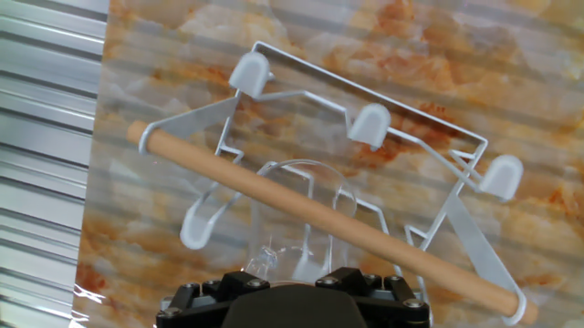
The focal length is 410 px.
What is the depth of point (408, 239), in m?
0.42
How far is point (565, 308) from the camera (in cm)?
42.5
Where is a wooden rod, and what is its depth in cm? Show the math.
Location: (453, 278)
Endpoints: (149, 138), (516, 307)
Apparent span = √((516 - 149)² + (307 - 138)²) = 404 px
Physical span ≈ 22.4 cm
Distance from the camera = focal length × physical span / apparent span = 410 × 22.4 / 404 = 22.7 cm
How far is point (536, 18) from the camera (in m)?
0.36
